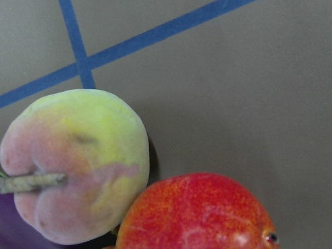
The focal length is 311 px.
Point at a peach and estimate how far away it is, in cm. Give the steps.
Position in the image: (78, 161)
Edges: (54, 93), (104, 233)
Size in the image = sqrt((104 - 54)^2 + (233 - 93)^2) = 149 px
True size ≈ 7.7 cm
Depth = focal length * true size / size in the image = 311 * 7.7 / 149 = 16.1 cm
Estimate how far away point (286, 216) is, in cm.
17.8
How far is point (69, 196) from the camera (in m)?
0.149
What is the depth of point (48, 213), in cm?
15.4
